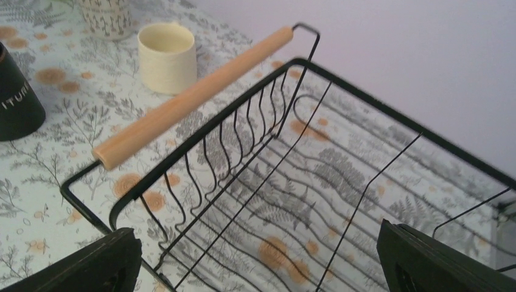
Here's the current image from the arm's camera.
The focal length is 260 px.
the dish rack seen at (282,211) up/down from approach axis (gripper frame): Down by 178 millimetres.
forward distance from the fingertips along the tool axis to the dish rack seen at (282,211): 238 millimetres.
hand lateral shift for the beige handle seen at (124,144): Left by 92 millimetres.
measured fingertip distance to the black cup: 410 millimetres.
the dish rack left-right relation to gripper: Right.
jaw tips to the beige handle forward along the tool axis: 81 millimetres.
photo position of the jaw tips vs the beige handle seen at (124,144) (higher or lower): Lower.
